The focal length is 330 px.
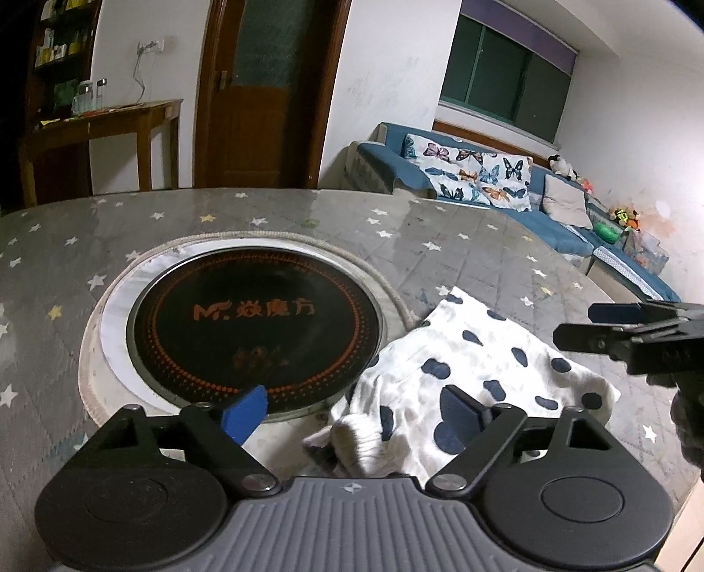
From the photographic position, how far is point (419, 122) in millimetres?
2071

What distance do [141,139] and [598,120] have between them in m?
4.03

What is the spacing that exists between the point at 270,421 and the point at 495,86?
12.081ft

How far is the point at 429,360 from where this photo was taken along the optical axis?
0.699ft

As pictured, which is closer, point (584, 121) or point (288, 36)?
point (288, 36)

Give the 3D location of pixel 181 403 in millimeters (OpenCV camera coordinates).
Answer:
(-119, 65, 196)

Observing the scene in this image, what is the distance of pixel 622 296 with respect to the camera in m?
1.88

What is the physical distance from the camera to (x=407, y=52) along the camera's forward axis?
5.565 ft

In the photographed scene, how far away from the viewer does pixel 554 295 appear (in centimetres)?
42.7

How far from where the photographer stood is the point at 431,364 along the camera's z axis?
21.0 cm

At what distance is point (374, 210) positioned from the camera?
0.54 m

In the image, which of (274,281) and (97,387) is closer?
(97,387)

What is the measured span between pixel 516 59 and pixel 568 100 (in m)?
0.90

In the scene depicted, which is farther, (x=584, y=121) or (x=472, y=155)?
(x=584, y=121)

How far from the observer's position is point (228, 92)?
1.79 m

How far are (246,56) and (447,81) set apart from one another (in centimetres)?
188.5

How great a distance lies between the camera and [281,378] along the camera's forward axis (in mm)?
234

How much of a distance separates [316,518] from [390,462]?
0.10 m

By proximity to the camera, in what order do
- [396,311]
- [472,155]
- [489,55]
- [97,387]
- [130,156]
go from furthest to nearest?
1. [489,55]
2. [472,155]
3. [130,156]
4. [396,311]
5. [97,387]

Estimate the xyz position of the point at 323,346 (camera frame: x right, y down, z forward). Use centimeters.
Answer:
(-2.6, 3.1, 26.8)

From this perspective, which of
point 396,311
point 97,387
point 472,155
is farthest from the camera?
point 472,155

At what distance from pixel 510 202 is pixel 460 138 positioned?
2.188 feet

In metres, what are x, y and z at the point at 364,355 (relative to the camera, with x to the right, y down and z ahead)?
(0.008, 0.038, 0.269)
